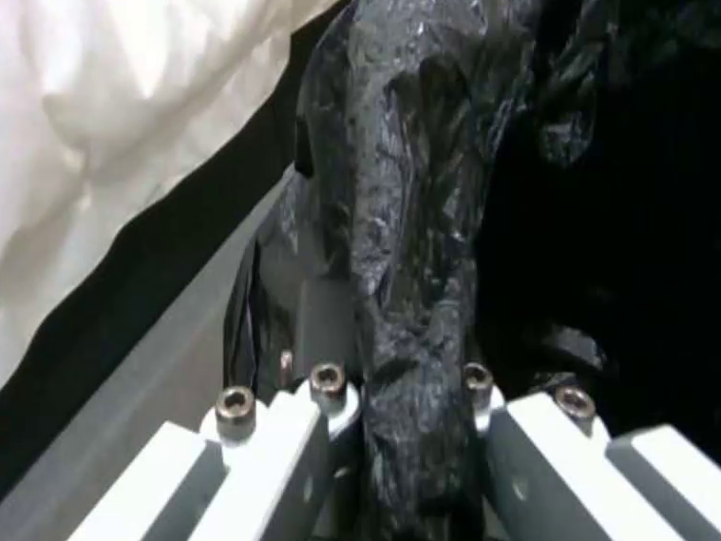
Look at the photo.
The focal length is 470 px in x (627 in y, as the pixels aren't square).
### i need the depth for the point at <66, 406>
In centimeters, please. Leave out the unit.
31.9

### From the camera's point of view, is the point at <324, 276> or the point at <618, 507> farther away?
point at <324, 276>

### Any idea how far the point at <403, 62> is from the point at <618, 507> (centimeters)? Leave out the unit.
7.4

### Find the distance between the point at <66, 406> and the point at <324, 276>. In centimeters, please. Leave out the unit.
29.1

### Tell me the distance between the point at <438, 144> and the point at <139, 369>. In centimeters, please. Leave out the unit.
33.8

